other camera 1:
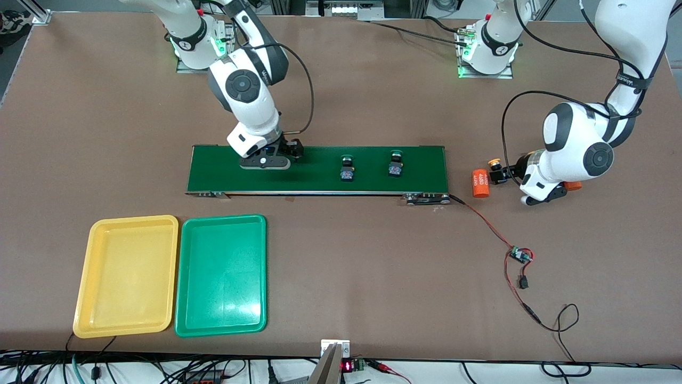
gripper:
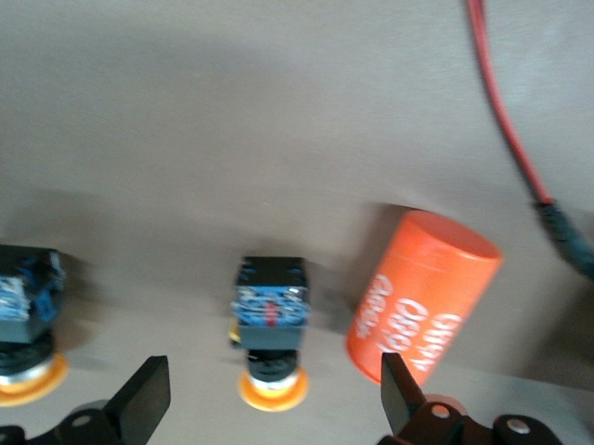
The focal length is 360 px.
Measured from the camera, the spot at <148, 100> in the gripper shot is 15.8 centimeters away.
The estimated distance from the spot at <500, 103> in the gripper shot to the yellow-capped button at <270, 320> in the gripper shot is 14.7 centimeters.
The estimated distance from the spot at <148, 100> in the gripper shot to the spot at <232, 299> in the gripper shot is 11.2 centimeters.
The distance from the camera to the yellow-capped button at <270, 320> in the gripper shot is 17.6 centimeters.
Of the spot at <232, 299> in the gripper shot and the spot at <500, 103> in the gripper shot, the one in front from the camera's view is the spot at <500, 103> in the gripper shot.
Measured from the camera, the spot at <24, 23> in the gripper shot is 14.4 centimeters away.
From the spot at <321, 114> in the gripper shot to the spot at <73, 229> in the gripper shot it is 13.8 centimeters.
